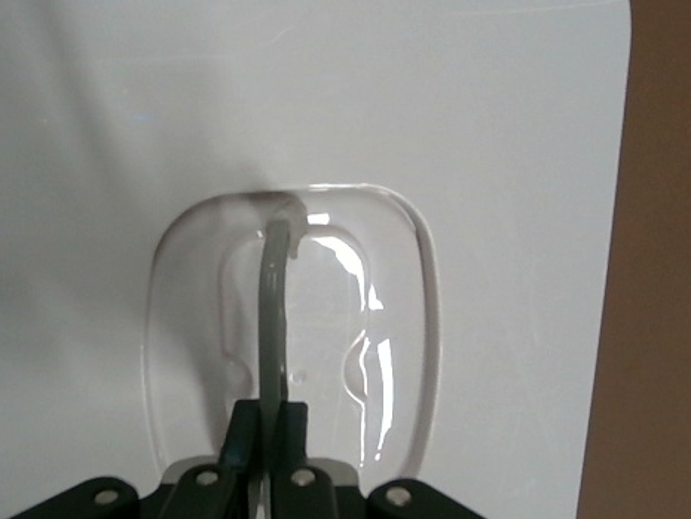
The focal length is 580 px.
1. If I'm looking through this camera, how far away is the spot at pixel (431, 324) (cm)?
23.1 centimeters.
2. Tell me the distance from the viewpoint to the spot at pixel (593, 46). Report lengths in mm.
212 millimeters.
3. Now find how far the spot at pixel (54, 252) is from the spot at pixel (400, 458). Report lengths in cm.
15.8 centimeters.
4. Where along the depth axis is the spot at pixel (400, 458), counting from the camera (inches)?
9.6 inches.
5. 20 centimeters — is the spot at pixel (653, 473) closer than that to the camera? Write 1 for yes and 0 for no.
0
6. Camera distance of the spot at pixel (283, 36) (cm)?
18.6 centimeters.
